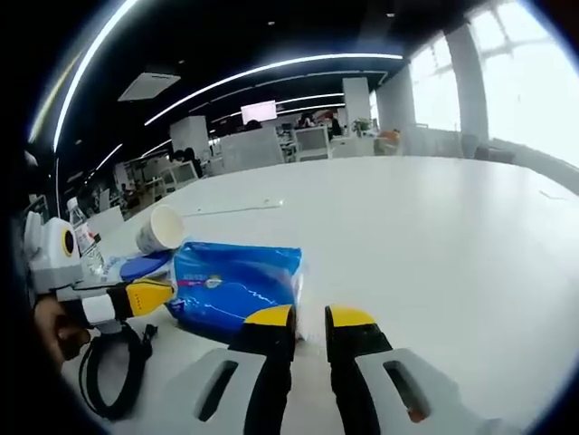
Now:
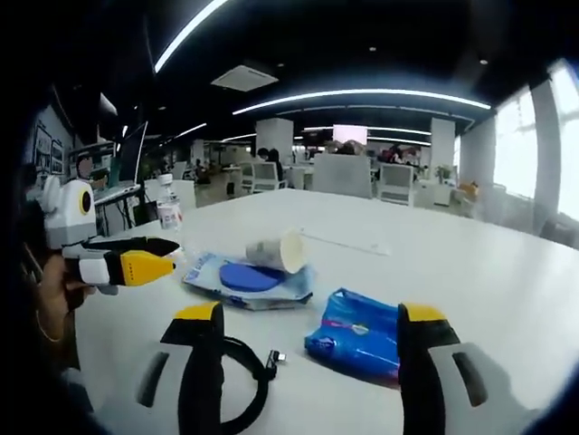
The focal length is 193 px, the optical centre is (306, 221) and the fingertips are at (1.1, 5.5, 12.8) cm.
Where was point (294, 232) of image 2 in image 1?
[166, 207]
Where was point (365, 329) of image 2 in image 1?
[219, 281]
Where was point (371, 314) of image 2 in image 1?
[220, 262]
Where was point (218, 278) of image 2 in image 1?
[119, 275]
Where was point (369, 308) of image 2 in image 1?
[216, 254]
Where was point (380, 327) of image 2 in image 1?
[232, 275]
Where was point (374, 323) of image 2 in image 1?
[225, 271]
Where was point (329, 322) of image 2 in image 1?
[185, 282]
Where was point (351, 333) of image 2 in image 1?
[204, 289]
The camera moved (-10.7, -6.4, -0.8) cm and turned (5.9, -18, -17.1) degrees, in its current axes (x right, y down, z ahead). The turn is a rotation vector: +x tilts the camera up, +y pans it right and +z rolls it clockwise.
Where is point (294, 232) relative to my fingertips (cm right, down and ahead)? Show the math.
In image 1: (166, 207)
Lens distortion: too large to triangulate
Depth ≈ 31.3 cm
Right of the camera = (x − centre x) × depth ÷ focal length = (294 − 306) × 31.3 ÷ 193 = -1.9 cm
Down from the camera = (y − centre y) × depth ÷ focal length = (232 − 221) × 31.3 ÷ 193 = 1.8 cm
Offset = (right, down, depth) − fingertips = (-1.9, 1.8, 31.3) − (1.1, 5.5, 12.8) = (-3.0, -3.7, 18.5) cm
Is that point where the fingertips would close? no
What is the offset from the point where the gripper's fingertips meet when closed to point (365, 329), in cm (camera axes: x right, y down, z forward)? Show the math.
In image 1: (219, 281)
Lens distortion: too large to triangulate
Depth ≈ 17.6 cm
Right of the camera ≈ 6.3 cm
Down from the camera ≈ 11.6 cm
Offset = (right, down, depth) − fingertips = (6.3, 11.6, 17.6) − (1.1, 5.5, 12.8) = (5.2, 6.1, 4.8) cm
Is that point where the fingertips would close? no
